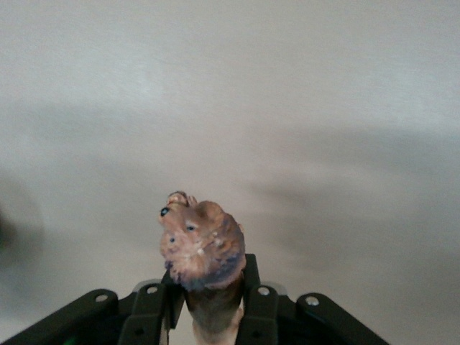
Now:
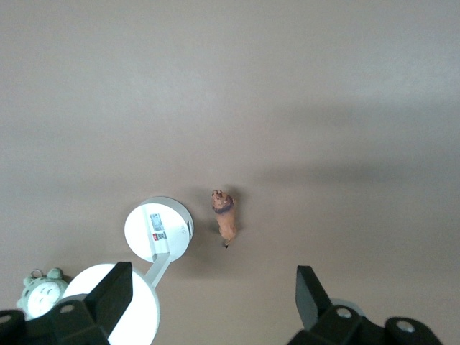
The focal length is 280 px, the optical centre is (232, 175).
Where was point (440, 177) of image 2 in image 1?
[433, 203]
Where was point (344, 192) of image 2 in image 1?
[253, 207]
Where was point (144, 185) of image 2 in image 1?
out of view
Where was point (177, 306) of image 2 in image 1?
out of view
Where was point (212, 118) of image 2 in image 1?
[20, 37]
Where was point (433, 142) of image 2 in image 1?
[426, 132]
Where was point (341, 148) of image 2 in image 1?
[250, 122]
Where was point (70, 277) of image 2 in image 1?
out of view
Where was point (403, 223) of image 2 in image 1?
[355, 278]
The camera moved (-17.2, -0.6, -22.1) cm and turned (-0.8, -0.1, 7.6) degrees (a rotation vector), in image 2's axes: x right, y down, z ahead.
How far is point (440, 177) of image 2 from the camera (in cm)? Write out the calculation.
In image 1: (433, 203)
Lens distortion: small
Corrected for the turn = (433, 203) rotated by (0.8, 0.1, -7.6) degrees = (435, 172)
Parallax in x = 435 - 440 = -5 px, too small to triangulate
Depth by eye ≈ 46.4 cm
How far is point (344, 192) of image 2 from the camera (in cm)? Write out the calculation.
In image 1: (253, 207)
Lens distortion: small
Corrected for the turn = (253, 207) rotated by (0.8, 0.1, -7.6) degrees = (257, 200)
Parallax in x = 257 - 344 = -87 px
Pixels from centre = 257 - 232 = 25 px
Depth = (focal length · move right - pixels from centre · move ahead) / parallax = (280 · (-17.2) - 25 · (-22.1)) / (-87) = (-4816 - (-552.5)) / (-87) = -4263.5 / (-87) = 49.0 cm
